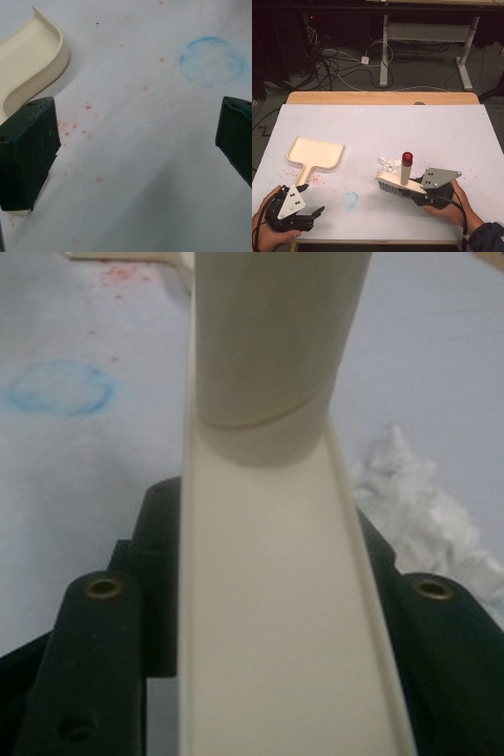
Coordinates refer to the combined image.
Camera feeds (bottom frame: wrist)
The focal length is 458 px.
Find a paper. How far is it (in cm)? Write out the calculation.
Position in the image: (423, 515)
Edges: (367, 455), (500, 615)
Apparent size = sqrt((500 - 367)^2 + (615 - 455)^2) = 208 px
Real size ≈ 8.6 cm
Depth = focal length * real size / apparent size = 458 * 8.6 / 208 = 18.9 cm
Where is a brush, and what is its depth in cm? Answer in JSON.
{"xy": [276, 566], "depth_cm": 7.8}
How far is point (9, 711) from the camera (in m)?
0.065
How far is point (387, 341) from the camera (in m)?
0.292
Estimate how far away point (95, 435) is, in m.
0.205
